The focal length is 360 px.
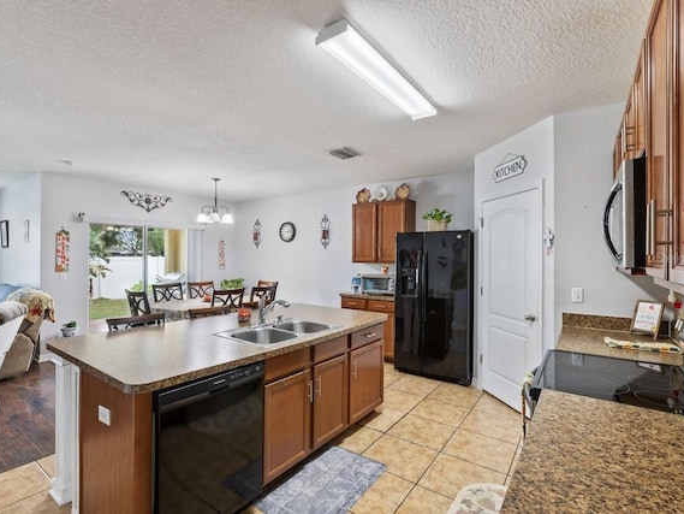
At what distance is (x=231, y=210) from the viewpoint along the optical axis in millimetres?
7277

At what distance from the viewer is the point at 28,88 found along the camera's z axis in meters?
2.36

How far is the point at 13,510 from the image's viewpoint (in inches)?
78.5

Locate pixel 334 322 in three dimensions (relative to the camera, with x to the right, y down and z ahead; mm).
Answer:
(-62, 537, 2992)

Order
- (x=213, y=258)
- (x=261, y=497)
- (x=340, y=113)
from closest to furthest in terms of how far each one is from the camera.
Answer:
1. (x=261, y=497)
2. (x=340, y=113)
3. (x=213, y=258)

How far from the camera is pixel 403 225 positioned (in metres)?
4.97

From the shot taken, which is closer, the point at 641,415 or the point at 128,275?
the point at 641,415

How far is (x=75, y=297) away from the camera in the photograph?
5.01 meters

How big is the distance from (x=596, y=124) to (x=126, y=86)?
10.9 ft

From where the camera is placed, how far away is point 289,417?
229cm

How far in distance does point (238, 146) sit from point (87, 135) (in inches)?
53.5

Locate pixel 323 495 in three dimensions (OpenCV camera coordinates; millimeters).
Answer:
(-111, 1436, 2181)

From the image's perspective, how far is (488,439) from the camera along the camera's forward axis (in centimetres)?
286

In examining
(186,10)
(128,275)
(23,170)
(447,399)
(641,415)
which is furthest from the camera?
(128,275)

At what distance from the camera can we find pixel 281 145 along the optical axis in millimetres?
3630

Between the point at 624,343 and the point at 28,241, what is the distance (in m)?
6.74

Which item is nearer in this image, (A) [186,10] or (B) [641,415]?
(B) [641,415]

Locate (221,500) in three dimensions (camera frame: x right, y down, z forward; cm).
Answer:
(-62, 125, 185)

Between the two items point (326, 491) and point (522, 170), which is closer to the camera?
point (326, 491)

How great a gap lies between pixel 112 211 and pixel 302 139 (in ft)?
12.0

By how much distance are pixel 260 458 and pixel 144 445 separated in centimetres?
71

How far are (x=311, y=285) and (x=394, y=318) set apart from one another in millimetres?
2054

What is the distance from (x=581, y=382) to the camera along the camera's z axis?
5.32ft
